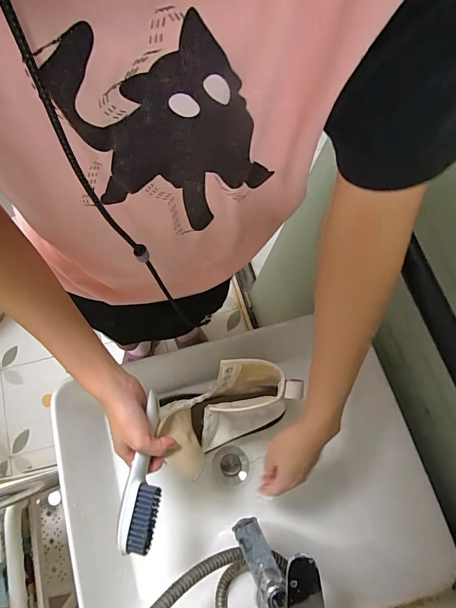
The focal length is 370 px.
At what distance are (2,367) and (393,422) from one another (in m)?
1.229

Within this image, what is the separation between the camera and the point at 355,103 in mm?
249

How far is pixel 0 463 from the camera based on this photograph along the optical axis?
1097mm

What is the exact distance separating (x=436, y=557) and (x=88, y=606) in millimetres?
438

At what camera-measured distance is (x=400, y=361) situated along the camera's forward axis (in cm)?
55.6

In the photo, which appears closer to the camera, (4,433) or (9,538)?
(9,538)

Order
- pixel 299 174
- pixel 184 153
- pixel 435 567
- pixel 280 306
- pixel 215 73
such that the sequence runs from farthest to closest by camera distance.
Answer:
pixel 280 306, pixel 435 567, pixel 299 174, pixel 184 153, pixel 215 73

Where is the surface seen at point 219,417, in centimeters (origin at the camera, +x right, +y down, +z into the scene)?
(-1.9, 17.0, 55.2)

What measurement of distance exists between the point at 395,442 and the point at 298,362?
0.165 meters

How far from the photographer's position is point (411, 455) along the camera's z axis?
0.533 m

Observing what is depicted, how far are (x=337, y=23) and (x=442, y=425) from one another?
1.607ft

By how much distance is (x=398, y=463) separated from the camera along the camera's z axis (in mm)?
545

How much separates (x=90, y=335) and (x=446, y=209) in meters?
0.386

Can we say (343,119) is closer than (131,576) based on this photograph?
Yes

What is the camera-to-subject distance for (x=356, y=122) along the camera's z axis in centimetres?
26.0

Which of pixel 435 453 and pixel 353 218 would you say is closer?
pixel 353 218

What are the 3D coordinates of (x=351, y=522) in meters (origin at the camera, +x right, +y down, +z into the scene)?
(0.174, 0.322, 0.571)

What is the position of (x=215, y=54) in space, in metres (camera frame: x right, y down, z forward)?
(-0.010, -0.153, 0.229)

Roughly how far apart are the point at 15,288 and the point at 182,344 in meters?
1.026

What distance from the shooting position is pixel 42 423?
1.156 metres

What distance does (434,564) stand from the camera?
50.0cm

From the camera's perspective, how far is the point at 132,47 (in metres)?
0.218

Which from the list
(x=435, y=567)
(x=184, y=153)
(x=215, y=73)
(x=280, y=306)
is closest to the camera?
(x=215, y=73)
